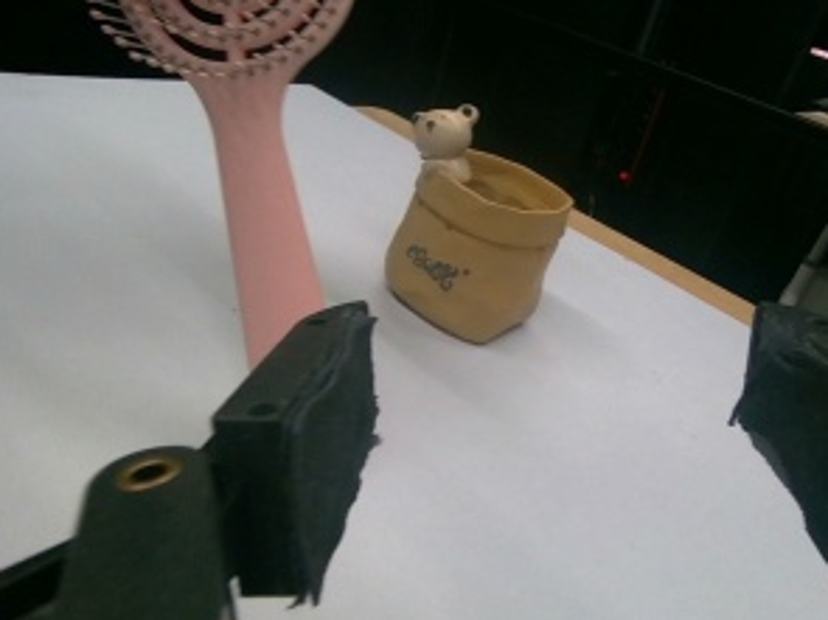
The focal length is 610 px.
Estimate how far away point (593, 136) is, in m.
1.75
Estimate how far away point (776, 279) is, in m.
1.64
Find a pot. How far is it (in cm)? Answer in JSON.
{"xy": [478, 248], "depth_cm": 28.7}
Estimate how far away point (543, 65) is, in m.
1.73
